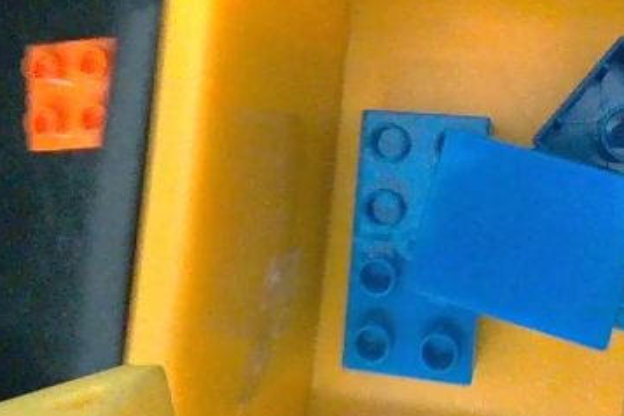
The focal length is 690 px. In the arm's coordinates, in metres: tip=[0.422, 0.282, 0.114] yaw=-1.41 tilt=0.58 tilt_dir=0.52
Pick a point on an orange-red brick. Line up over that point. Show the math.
Orange-red brick: at (69, 91)
Going straight down, the gripper lands at: (462, 314)
Offset right in the image ≈ -0.115 m
Offset up in the image ≈ 0.060 m
Image right, in the arm's axes = (cos(yaw), sin(yaw)) = (cos(-1.41), sin(-1.41)) = (0.160, -0.987)
Image up, in the arm's axes = (-sin(yaw), cos(yaw)) = (0.987, 0.160)
Move = offset right × image right + offset up × image up = -0.115 × (0.160, -0.987) + 0.060 × (0.987, 0.160) = (0.041, 0.123) m
New position = tip + move = (0.422, 0.282) + (0.041, 0.123) = (0.463, 0.405) m
Length of the move = √(0.041² + 0.123²) = 0.130 m
Lined up already (within 0.02 m)? 0.130 ≥ 0.02, so no
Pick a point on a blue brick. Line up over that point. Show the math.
Blue brick: at (539, 240)
Going straight down, the gripper lands at: (462, 314)
Offset right in the image ≈ 0.019 m
Offset up in the image ≈ 0.018 m
Image right, in the arm's axes = (cos(yaw), sin(yaw)) = (cos(-1.41), sin(-1.41)) = (0.160, -0.987)
Image up, in the arm's axes = (-sin(yaw), cos(yaw)) = (0.987, 0.160)
Move = offset right × image right + offset up × image up = 0.019 × (0.160, -0.987) + 0.018 × (0.987, 0.160) = (0.021, -0.016) m
New position = tip + move = (0.422, 0.282) + (0.021, -0.016) = (0.443, 0.266) m
Length of the move = √(0.021² + (-0.016)²) = 0.026 m
Lined up already (within 0.02 m)? 0.026 ≥ 0.02, so no
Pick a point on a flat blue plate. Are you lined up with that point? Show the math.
Flat blue plate: at (385, 273)
Going straight down, the gripper lands at: (462, 314)
Offset right in the image ≈ -0.018 m
Offset up in the image ≈ 0.009 m
Image right, in the arm's axes = (cos(yaw), sin(yaw)) = (cos(-1.41), sin(-1.41)) = (0.160, -0.987)
Image up, in the arm's axes = (-sin(yaw), cos(yaw)) = (0.987, 0.160)
Move = offset right × image right + offset up × image up = -0.018 × (0.160, -0.987) + 0.009 × (0.987, 0.160) = (0.006, 0.019) m
New position = tip + move = (0.422, 0.282) + (0.006, 0.019) = (0.428, 0.301) m
Length of the move = √(0.006² + 0.019²) = 0.01992 m
Lined up (within 0.02 m)? 0.01992 < 0.02, so yes
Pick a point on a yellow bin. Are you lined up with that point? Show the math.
Yellow bin: at (250, 63)
Going straight down, the gripper lands at: (462, 314)
Offset right in the image ≈ -0.034 m
Offset up in the image ≈ 0.053 m
Image right, in the arm's axes = (cos(yaw), sin(yaw)) = (cos(-1.41), sin(-1.41)) = (0.160, -0.987)
Image up, in the arm's axes = (-sin(yaw), cos(yaw)) = (0.987, 0.160)
Move = offset right × image right + offset up × image up = -0.034 × (0.160, -0.987) + 0.053 × (0.987, 0.160) = (0.047, 0.042) m
New position = tip + move = (0.422, 0.282) + (0.047, 0.042) = (0.469, 0.324) m
Length of the move = √(0.047² + 0.042²) = 0.063 m
Lined up (within 0.02 m)? 0.063 ≥ 0.02, so no
